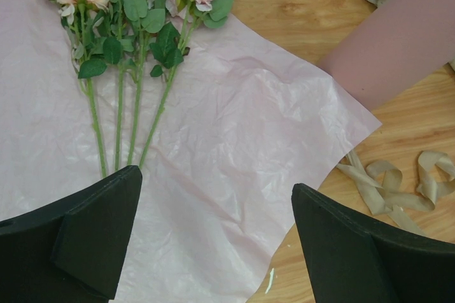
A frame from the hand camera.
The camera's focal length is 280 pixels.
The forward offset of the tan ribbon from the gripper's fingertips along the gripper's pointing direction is 14.3 centimeters.
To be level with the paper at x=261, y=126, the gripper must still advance 22.2 centimeters.
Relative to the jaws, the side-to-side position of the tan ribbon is 27.2 centimeters to the right.
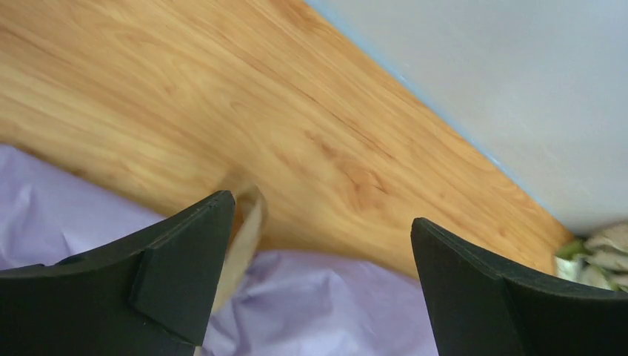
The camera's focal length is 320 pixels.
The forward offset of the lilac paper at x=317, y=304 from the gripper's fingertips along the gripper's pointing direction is 1.1 centimeters.
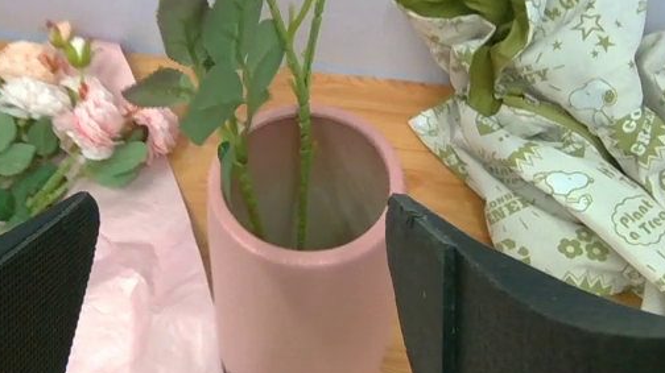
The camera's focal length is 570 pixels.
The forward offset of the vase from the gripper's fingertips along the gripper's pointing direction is 2.3 centimeters.
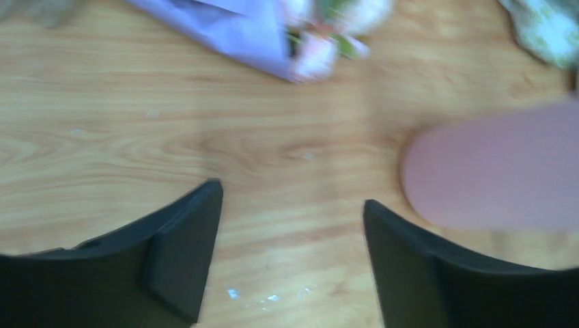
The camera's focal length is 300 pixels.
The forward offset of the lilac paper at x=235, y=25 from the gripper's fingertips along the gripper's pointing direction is 17.5 centimeters.
